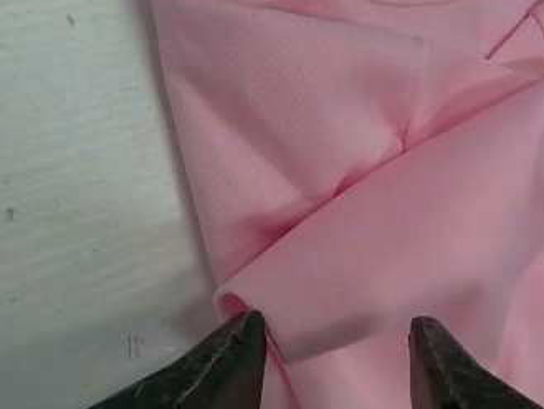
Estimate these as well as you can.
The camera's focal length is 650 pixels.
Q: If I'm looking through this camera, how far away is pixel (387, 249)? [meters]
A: 0.167 m
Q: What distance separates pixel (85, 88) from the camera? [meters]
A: 0.161 m
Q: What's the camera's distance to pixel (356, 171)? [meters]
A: 0.180 m
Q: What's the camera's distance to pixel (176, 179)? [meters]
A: 0.175 m
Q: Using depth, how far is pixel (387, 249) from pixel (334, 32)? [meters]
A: 0.057 m
